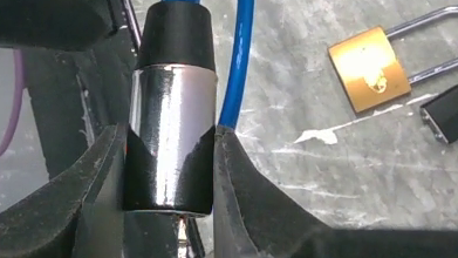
1. For a product photo, which of the lock cylinder at pixel [172, 100] or the brass padlock would need the bigger light tent?
the brass padlock
2. Of the two ends of the x-interval covering the lock cylinder at pixel [172, 100] and the brass padlock, which, left or right, is set by the brass padlock?
right
3. Which of the two gets the larger horizontal pixel coordinate, the lock cylinder at pixel [172, 100] or the brass padlock?
the brass padlock
4. If a robot cleared objects in order of distance from the camera, farthest first, would the lock cylinder at pixel [172, 100] be cleared before the brass padlock?
no
5. Would a depth camera at this viewpoint give the lock cylinder at pixel [172, 100] a greater depth reading than the brass padlock?
no
6. If a gripper carried one of them right in front of its camera, which would leave more of the scene visible, the brass padlock or the lock cylinder at pixel [172, 100]?
the lock cylinder
